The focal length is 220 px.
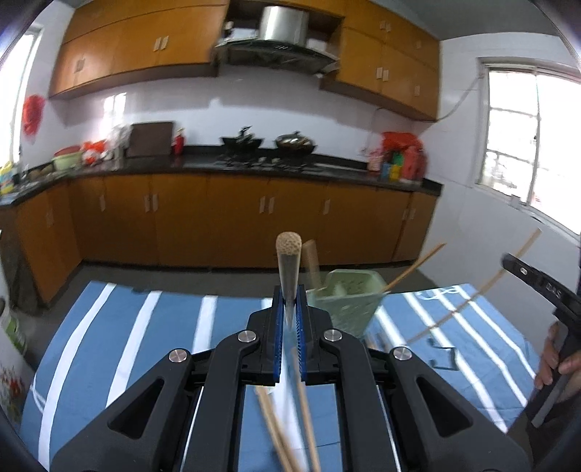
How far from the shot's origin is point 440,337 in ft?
1.321

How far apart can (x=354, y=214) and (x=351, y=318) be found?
1.333 meters

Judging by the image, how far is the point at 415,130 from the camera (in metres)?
1.921

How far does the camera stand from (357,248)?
1728mm

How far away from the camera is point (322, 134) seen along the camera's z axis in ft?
5.990

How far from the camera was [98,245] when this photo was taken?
47.29 inches

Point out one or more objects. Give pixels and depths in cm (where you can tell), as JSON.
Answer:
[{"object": "brown handle", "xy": [311, 259]}, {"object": "grey utensil", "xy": [288, 269]}, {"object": "pale green perforated holder", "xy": [350, 304], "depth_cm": 31.3}, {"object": "chopstick", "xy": [415, 265]}, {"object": "kitchen counter", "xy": [199, 162]}]

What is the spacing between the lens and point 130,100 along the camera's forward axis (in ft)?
4.203

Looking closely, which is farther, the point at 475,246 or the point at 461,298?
the point at 475,246

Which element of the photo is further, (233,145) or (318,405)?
(233,145)

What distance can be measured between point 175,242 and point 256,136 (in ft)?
3.451

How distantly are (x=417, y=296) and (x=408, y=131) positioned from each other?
212.2cm

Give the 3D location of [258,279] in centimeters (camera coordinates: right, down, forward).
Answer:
(-22.3, 30.7, 156.4)

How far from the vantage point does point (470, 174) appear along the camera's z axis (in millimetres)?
1350

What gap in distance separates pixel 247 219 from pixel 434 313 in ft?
3.880

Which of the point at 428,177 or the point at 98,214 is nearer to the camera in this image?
the point at 98,214

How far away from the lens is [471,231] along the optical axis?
137.8cm

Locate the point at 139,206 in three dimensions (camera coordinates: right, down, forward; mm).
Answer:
(-960, -185, 1190)
